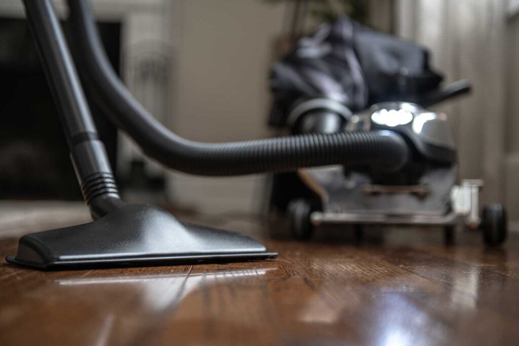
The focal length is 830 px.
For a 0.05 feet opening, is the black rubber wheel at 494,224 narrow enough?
no
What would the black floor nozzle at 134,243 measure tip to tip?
Roughly 0.9 feet at its longest.
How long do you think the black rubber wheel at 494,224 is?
0.2 feet or so.
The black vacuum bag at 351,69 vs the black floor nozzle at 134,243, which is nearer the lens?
The black floor nozzle is the nearer one.
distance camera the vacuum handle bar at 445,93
The vacuum handle bar at 445,93 sits about 4.6 feet away.
